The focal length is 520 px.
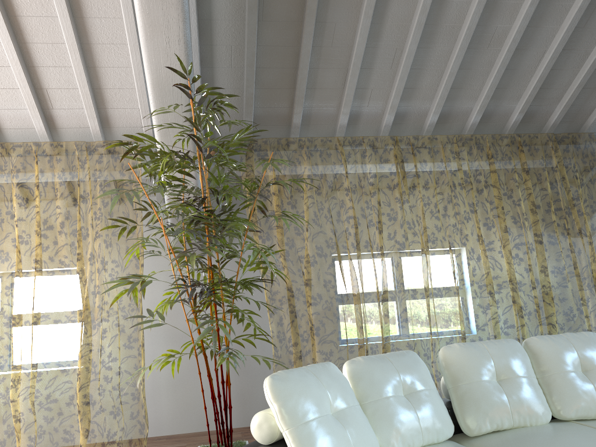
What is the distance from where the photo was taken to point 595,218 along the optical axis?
31.9 ft

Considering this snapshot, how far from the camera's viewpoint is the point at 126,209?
11.3 meters

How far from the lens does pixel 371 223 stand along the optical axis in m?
10.3

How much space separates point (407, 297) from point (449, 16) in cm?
651

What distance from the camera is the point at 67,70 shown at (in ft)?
12.9

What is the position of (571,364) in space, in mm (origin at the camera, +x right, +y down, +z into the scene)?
(1379, 712, 2606)

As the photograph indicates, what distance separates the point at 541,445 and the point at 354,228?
26.9 ft

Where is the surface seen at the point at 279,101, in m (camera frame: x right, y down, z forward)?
(-0.16, -1.05, 4.44)

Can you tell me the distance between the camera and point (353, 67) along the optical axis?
4.18 meters

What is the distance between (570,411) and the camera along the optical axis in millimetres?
2480

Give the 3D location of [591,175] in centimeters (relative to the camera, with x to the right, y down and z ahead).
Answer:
(553, -91, 974)

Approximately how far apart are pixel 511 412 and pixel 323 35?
2.92 meters

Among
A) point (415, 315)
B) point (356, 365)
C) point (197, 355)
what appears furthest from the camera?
point (415, 315)

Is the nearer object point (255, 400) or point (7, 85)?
point (7, 85)

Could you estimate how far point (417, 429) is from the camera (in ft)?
7.45

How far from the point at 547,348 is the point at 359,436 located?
122 centimetres

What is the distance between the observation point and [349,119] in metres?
4.71

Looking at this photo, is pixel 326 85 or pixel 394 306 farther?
pixel 394 306

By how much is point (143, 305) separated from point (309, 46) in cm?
286

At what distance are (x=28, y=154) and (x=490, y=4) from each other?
1069 centimetres

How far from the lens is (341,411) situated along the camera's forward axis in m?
2.08

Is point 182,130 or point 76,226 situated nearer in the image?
point 182,130

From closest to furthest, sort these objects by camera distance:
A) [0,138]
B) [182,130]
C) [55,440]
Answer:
[182,130], [0,138], [55,440]
